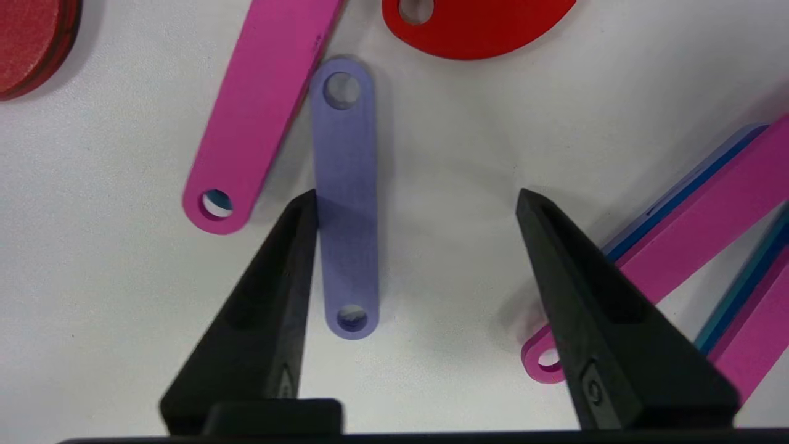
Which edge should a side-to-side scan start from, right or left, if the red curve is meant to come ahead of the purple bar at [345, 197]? right
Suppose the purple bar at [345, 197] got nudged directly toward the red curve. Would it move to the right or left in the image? right
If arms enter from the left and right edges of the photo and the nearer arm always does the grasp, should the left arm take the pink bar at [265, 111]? yes
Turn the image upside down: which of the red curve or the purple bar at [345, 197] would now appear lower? the red curve
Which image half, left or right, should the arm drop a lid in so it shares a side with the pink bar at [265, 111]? left
